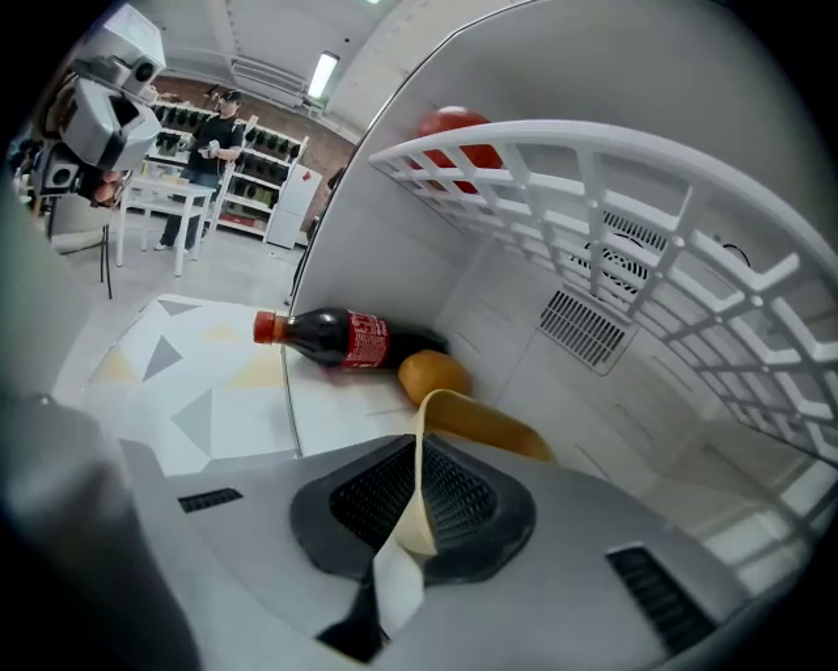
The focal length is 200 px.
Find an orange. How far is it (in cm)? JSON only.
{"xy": [431, 375], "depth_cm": 20.1}
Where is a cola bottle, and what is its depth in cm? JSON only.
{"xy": [339, 340], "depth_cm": 18.0}
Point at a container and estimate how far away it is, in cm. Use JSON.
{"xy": [487, 429], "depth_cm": 16.6}
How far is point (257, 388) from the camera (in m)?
0.19
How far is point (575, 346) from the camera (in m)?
0.18
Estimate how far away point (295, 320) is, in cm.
16.6
